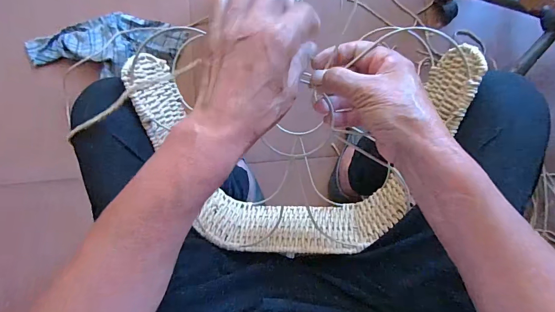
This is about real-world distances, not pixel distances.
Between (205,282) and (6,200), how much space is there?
82.7 cm

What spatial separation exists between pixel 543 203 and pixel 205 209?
0.778 m

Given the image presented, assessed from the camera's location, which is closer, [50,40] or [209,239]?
[209,239]

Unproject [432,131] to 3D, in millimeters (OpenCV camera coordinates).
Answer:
(131, -21, 292)

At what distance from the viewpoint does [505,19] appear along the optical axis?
837 mm

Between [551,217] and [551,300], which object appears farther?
[551,217]

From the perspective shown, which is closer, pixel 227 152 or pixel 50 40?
pixel 227 152

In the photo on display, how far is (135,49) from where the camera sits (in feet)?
2.882

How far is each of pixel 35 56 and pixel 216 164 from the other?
88.6 cm

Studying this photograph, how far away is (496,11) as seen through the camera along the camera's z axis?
2.749 ft

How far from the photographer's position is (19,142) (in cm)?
99.1

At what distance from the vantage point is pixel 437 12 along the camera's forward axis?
842 mm

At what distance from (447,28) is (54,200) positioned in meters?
1.183

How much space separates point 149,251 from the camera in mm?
277

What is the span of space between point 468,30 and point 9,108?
1.239 metres

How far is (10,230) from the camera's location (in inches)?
36.85

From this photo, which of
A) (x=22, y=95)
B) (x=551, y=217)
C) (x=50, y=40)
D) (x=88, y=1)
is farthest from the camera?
(x=88, y=1)

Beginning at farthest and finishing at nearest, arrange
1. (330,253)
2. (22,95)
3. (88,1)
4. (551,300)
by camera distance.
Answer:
(88,1), (22,95), (330,253), (551,300)

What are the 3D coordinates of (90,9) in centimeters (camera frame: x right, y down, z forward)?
(-60.4, -47.6, 112.1)

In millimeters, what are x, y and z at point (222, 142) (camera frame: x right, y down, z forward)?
(-44, -11, 275)

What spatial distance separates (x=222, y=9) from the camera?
0.991 ft

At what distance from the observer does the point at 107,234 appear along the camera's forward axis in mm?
275

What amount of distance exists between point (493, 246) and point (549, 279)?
0.143ft
